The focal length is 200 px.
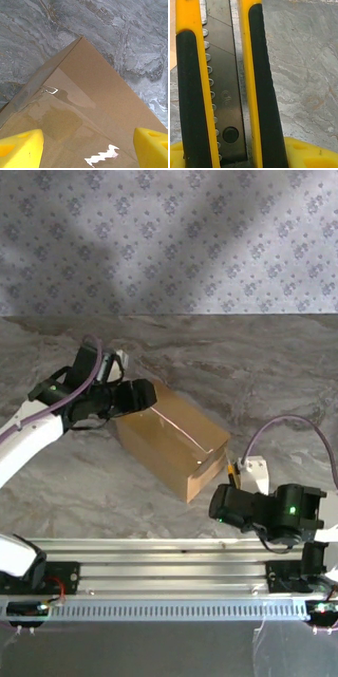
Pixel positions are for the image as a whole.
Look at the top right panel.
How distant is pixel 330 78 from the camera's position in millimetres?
218

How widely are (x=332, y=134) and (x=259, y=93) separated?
175mm

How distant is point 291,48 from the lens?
0.723 ft

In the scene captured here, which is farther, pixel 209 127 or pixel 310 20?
pixel 310 20

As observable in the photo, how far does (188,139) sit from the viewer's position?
6.0 cm

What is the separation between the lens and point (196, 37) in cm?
6.1

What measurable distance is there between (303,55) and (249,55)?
0.166 meters

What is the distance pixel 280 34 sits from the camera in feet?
0.726

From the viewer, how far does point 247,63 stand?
2.58 inches

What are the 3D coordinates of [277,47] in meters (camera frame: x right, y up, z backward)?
(0.025, 0.041, -0.220)

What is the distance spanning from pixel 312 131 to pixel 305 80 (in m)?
0.052

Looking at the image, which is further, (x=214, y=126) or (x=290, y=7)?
(x=290, y=7)

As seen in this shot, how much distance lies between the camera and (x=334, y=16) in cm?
22.3

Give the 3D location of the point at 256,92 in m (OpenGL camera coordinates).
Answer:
(0.001, -0.003, -0.064)

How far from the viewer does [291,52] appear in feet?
0.722

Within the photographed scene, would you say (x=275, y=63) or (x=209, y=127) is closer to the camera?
(x=209, y=127)

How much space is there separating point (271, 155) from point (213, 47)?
0.138ft

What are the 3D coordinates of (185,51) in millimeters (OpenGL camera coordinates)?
(-21, 10, -60)

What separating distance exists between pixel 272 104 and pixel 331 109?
0.168 meters

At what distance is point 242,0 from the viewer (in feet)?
0.218
